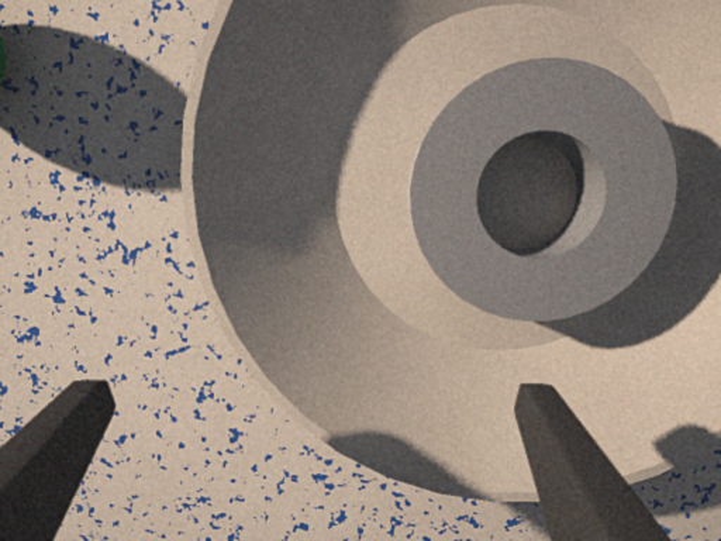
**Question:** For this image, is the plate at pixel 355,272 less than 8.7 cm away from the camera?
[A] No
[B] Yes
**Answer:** [A] No

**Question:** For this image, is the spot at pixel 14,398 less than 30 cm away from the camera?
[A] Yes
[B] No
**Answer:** [A] Yes

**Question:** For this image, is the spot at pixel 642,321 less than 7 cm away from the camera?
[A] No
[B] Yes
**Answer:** [A] No

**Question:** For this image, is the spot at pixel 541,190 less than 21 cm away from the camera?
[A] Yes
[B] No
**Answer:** [A] Yes

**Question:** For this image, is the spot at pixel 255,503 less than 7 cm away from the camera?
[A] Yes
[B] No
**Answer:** [B] No

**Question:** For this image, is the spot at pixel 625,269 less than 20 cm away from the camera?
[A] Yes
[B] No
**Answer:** [A] Yes

